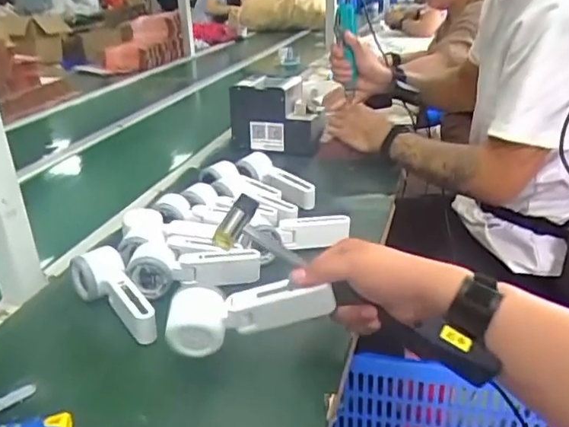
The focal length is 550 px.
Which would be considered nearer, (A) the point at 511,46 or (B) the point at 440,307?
(B) the point at 440,307

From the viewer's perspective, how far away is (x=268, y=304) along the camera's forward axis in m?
0.53

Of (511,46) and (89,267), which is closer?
(89,267)

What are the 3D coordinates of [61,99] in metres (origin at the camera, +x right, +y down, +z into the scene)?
(-0.719, -0.369, 1.726)

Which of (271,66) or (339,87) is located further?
(271,66)

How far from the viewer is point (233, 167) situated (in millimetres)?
939

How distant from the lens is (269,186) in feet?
2.97

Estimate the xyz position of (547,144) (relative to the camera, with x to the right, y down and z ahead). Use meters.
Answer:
(0.390, -0.102, 0.848)

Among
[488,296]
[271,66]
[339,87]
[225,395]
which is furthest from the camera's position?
[271,66]

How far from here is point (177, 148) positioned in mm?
2480

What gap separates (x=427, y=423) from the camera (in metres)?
1.12

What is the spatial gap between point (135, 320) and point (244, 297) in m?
0.14

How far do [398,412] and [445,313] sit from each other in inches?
27.57

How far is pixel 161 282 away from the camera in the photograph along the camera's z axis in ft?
2.21

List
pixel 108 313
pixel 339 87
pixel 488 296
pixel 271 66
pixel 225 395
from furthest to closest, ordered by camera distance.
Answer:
1. pixel 271 66
2. pixel 339 87
3. pixel 108 313
4. pixel 225 395
5. pixel 488 296

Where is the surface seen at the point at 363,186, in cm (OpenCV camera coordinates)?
(14.2, -4.8, 100.0)

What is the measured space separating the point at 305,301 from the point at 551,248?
625mm

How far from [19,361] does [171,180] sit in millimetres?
485

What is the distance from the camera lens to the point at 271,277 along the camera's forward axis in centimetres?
76.6

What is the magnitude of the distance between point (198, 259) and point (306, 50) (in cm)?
167.9

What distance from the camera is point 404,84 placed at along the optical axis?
3.750 ft

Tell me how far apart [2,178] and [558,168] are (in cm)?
82.6

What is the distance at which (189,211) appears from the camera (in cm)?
81.7
